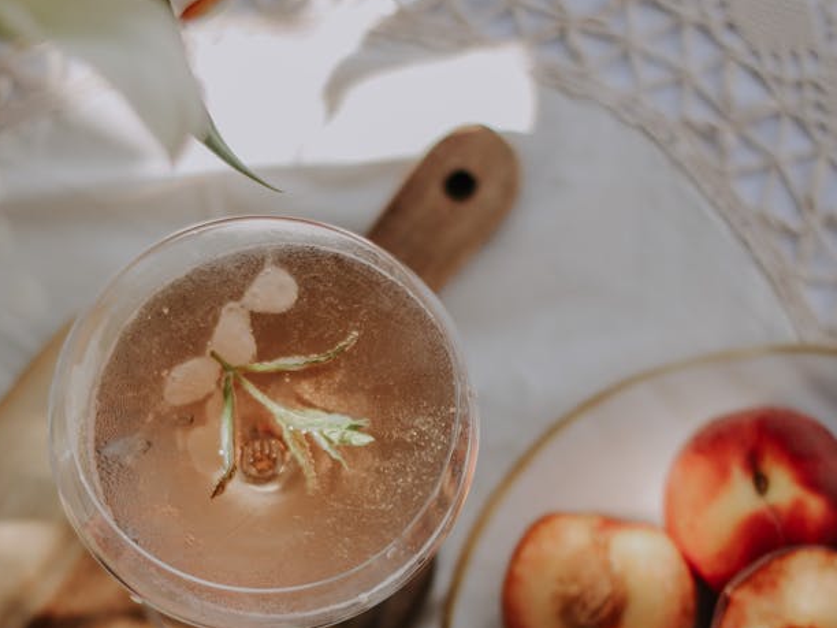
Of the point at x=395, y=119 and the glass rim at pixel x=302, y=590, the one in front from the camera's view is the glass rim at pixel x=302, y=590.
From where the picture was taken, the rose colored drink at pixel x=240, y=457 is about 54.9 centimetres away.
The 3D distance between the glass rim at pixel x=302, y=590 and the rose colored drink at pixel x=240, y=457 comes to 3.9 centimetres.
Relative to the camera, the point at x=86, y=344 sits at a depth of 55.7 centimetres.
In this image, the depth of the point at x=795, y=365 is roughly 62.3 centimetres.
distance from the point at x=795, y=365 to the point at x=638, y=40 is roughly 11.0 centimetres
The photo places the point at x=638, y=40 at a depth of 65.3 centimetres.
